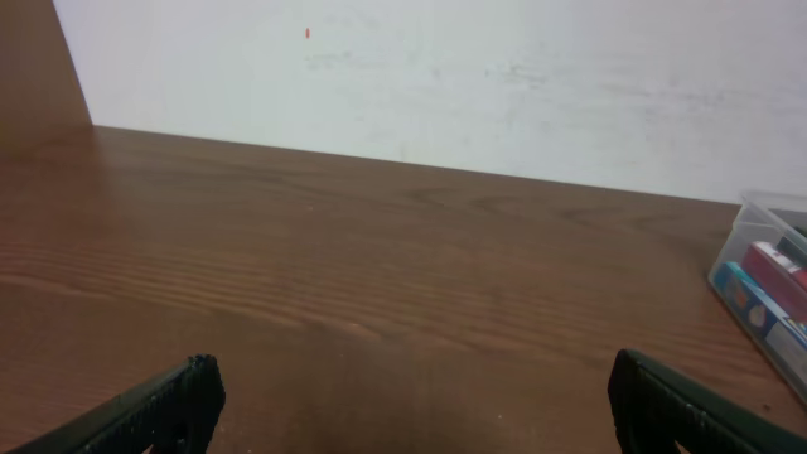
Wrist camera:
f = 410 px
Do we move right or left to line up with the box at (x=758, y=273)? right
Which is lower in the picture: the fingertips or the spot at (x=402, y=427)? the spot at (x=402, y=427)
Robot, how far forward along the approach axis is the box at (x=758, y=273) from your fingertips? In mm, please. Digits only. 246
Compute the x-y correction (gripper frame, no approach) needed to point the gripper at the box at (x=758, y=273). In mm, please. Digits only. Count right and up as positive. 323, -128
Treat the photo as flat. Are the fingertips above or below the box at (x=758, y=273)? below
